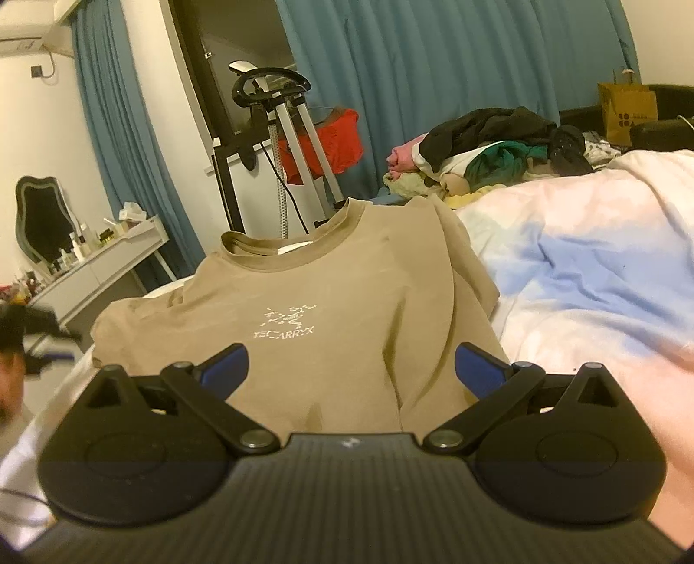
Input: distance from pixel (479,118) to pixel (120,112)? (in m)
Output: 1.850m
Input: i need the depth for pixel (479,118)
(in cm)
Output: 90.7cm
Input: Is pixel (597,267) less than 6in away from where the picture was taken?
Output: No
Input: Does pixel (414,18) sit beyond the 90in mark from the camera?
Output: No
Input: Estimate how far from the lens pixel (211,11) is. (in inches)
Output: 49.0in
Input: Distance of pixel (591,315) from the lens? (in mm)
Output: 192mm
